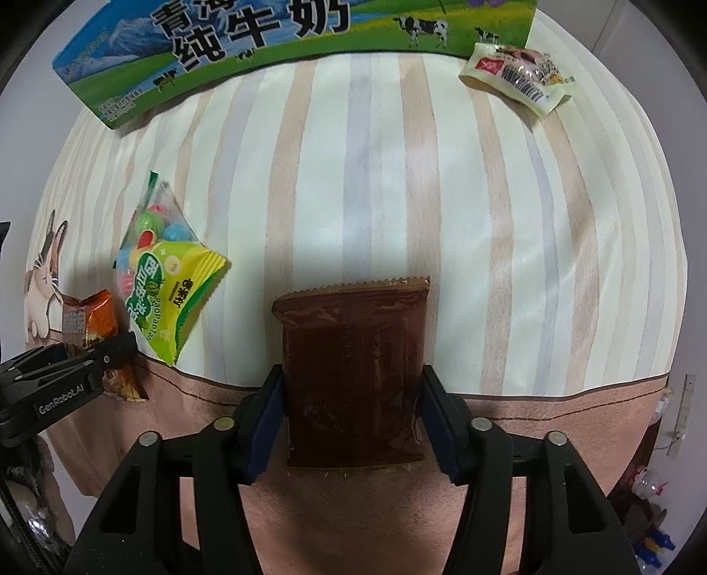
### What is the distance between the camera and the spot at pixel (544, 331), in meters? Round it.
0.11

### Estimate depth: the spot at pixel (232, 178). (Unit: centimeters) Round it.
12

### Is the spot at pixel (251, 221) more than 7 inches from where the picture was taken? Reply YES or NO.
NO.

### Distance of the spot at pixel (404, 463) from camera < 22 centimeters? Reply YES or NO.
YES.

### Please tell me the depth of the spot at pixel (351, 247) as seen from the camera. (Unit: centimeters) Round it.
12

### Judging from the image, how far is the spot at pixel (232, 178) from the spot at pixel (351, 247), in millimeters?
73

